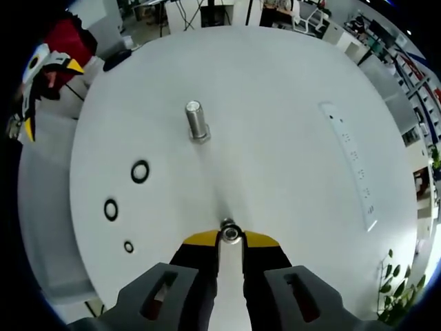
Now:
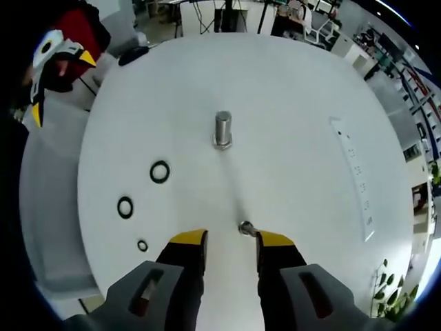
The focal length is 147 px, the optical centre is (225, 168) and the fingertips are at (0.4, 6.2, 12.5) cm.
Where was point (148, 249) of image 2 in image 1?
[134, 250]
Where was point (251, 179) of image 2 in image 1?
[233, 172]
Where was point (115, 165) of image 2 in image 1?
[101, 169]
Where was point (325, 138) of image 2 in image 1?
[316, 125]
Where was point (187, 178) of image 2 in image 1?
[167, 176]
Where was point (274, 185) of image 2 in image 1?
[260, 178]
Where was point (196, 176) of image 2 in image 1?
[174, 173]
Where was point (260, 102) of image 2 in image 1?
[243, 91]
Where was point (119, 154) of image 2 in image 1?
[104, 158]
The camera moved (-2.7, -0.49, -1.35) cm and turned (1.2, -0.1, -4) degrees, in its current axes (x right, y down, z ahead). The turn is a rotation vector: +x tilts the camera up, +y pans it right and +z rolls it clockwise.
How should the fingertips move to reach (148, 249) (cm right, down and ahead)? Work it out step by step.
Match in image 1: (134, 250)
Lens distortion: too large to triangulate
Depth by eye ≈ 16.7 cm
Right of the camera ≈ -11.1 cm
Down from the camera ≈ 11.6 cm
From the fingertips = (right, down, depth) - fingertips = (-11.1, 11.6, 16.7) - (0.4, 6.2, 12.5) = (-11.5, 5.4, 4.2) cm
Between the fingers? no
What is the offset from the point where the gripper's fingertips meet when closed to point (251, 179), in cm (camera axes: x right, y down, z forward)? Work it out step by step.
Match in image 1: (233, 172)
Lens distortion: small
Corrected for the turn = (233, 172) rotated by (-1.2, 0.1, 4) degrees = (233, 176)
Disparity in x = 233 - 251 = -18 px
Pixels from centre = 233 - 225 = 8 px
Depth = (focal length * move right - pixels from centre * move ahead) / disparity = (147 * (-2.7) - 8 * (-1.35)) / (-18) = (-396.9 - (-10.8)) / (-18) = -386.1 / (-18) = 21.5 cm
Right of the camera = (x - centre x) * depth / focal length = (251 - 225) * 21.5 / 147 = 3.8 cm
Down from the camera = (y - centre y) * depth / focal length = (179 - 168) * 21.5 / 147 = 1.6 cm
From the fingertips = (right, down, depth) - fingertips = (3.8, 1.6, 21.5) - (0.4, 6.2, 12.5) = (3.4, -4.6, 9.0) cm
Between the fingers? no
